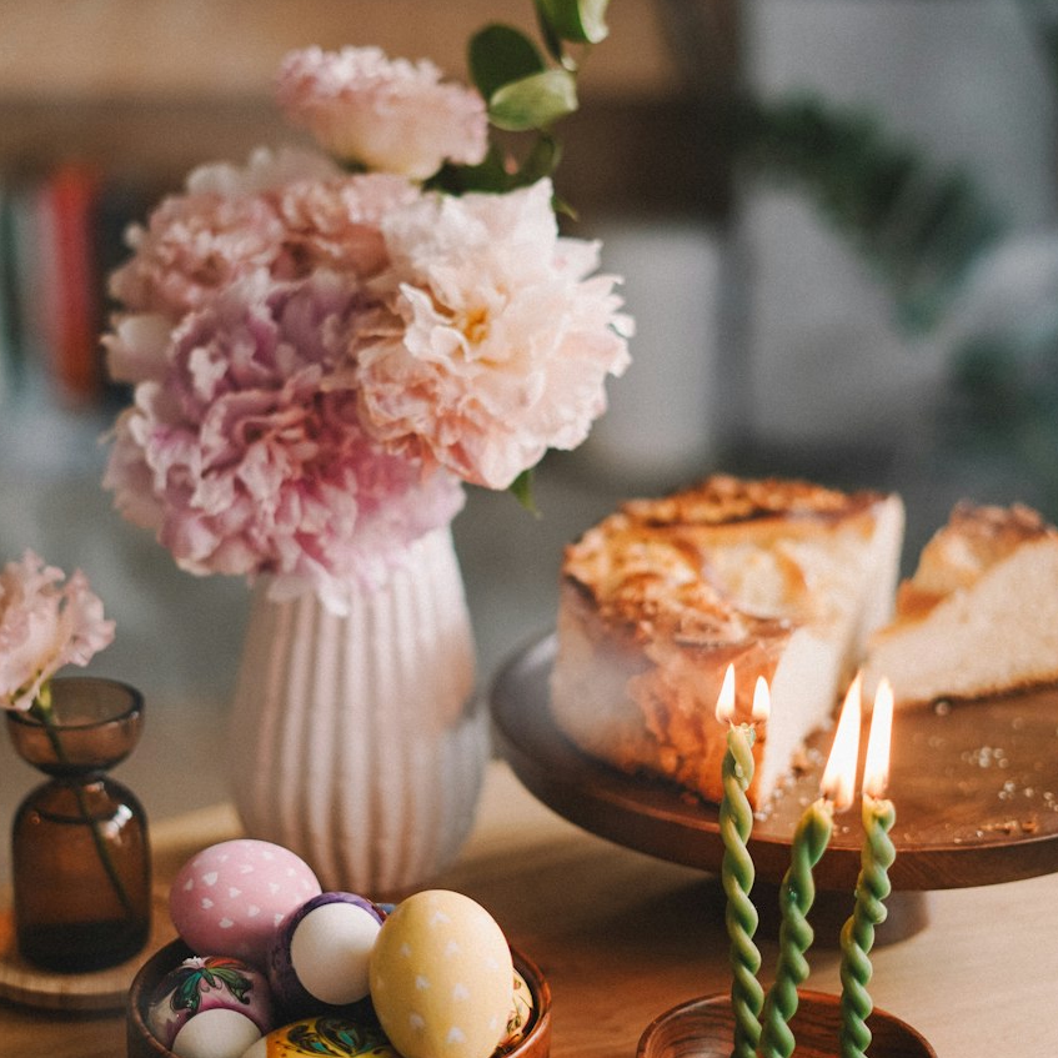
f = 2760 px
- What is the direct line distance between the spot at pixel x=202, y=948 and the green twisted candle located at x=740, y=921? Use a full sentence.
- The real-world distance between the spot at pixel x=202, y=948 and the green twisted candle located at x=740, y=921 is approximately 179 millimetres.
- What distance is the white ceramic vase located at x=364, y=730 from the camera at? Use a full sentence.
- The camera sees the white ceramic vase located at x=364, y=730 at a depth of 993 millimetres.
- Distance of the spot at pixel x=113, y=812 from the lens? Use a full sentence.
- The z-distance from the camera to the spot at pixel x=113, y=812 is 957 millimetres.
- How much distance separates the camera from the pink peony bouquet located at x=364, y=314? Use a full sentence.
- From the lens, the pink peony bouquet located at x=364, y=314 is about 930 millimetres away.
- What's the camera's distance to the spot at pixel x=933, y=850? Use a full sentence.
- Along the camera's viewing axis, the spot at pixel x=933, y=850 is 900 millimetres out.
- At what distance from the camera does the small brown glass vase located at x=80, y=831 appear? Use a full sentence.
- In camera coordinates, the small brown glass vase located at x=80, y=831 has a depth of 953 millimetres.
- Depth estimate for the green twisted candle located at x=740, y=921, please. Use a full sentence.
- From where the picture was taken, the green twisted candle located at x=740, y=921 is about 839 millimetres away.
